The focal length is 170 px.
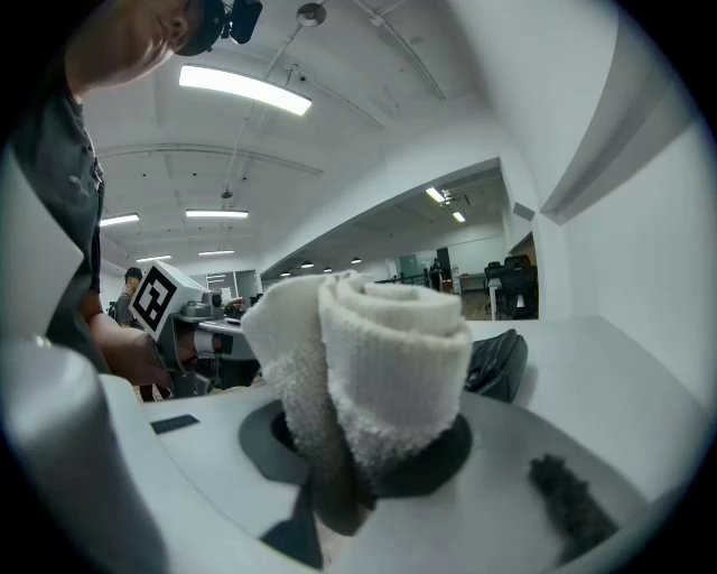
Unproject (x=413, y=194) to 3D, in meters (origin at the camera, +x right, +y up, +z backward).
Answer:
(0.703, 1.264, -2.014)

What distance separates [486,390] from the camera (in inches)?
10.73

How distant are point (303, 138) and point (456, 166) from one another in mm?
2306

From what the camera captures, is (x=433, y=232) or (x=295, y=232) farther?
(x=433, y=232)

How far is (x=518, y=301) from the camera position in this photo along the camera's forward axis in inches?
67.85

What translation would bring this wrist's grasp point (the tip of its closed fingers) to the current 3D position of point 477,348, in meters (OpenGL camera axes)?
(0.397, -0.143, -0.374)

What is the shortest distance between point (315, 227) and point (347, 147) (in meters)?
1.669

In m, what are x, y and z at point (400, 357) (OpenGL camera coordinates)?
(0.012, -0.021, -0.049)

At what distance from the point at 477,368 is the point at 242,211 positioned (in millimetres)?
4049

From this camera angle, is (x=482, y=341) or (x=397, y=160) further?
(x=397, y=160)

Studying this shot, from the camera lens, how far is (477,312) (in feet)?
11.491

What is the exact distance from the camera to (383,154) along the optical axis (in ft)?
6.636

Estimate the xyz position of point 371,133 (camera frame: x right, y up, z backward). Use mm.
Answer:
(160, 2408, -2058)

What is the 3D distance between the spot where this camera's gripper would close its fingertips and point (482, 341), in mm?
589

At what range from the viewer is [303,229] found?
148.04 inches

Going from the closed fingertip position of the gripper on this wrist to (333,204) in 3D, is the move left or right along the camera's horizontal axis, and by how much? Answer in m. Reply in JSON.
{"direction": "left", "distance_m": 0.506}

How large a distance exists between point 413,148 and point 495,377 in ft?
8.111

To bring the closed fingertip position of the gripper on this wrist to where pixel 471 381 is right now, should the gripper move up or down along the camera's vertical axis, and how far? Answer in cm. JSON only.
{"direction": "down", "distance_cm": 17.8}

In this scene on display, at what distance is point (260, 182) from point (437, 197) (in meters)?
4.192

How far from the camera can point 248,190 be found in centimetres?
325.7

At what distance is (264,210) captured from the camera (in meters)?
4.419

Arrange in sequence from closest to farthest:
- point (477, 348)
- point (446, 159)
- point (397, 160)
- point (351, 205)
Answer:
point (477, 348) → point (446, 159) → point (397, 160) → point (351, 205)

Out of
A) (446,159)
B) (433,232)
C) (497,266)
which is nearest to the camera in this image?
(446,159)

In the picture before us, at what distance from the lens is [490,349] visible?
0.389 meters

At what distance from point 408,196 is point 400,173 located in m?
0.329

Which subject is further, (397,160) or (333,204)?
(333,204)

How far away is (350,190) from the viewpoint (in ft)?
8.420
